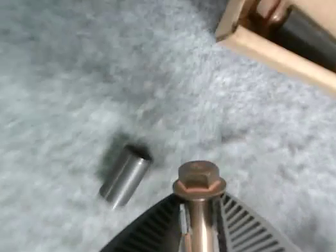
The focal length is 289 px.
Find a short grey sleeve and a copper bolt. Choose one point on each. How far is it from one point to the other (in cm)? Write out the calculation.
Short grey sleeve: pixel (126, 175), depth ≈ 15.7 cm
Copper bolt: pixel (199, 193), depth ≈ 11.8 cm
Offset in the image plane ≈ 4.1 cm
Depth offset = 15.7 - 11.8 = 3.9 cm
Total distance = √(offset in the image plane² + depth offset²) = √(4.1² + 3.9²) = 5.7 cm
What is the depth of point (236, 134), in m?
0.166
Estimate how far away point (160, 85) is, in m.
0.155
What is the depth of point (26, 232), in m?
0.181
